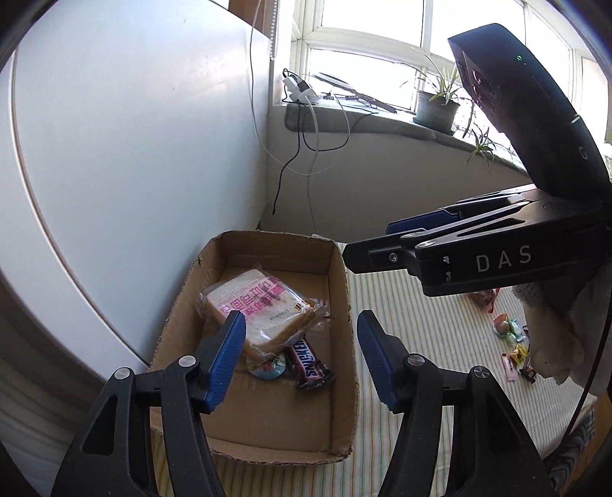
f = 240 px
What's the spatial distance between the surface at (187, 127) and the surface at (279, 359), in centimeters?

around 26.9 cm

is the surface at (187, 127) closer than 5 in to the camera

no

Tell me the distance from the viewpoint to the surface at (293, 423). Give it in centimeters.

around 18.0 cm

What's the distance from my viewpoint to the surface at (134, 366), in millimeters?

around 150 mm

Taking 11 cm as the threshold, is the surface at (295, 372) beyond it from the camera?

yes

